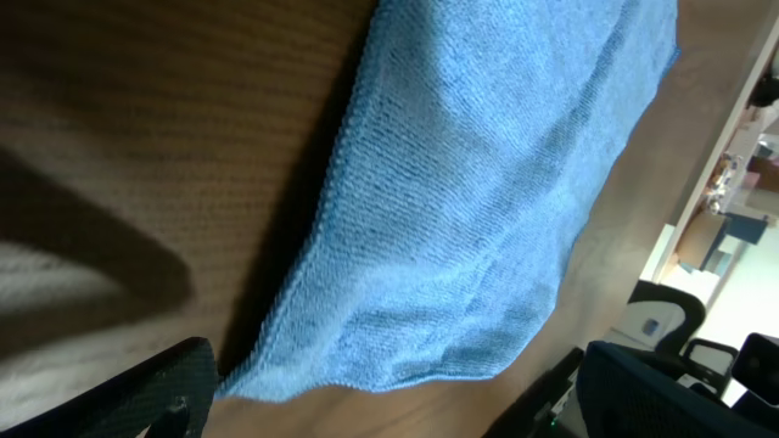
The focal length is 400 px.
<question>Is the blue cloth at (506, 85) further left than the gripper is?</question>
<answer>No</answer>
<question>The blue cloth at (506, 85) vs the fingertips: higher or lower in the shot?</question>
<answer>Higher</answer>
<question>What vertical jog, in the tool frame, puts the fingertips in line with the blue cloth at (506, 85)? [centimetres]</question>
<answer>Up: 4.9 cm</answer>
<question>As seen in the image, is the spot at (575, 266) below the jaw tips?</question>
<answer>No</answer>
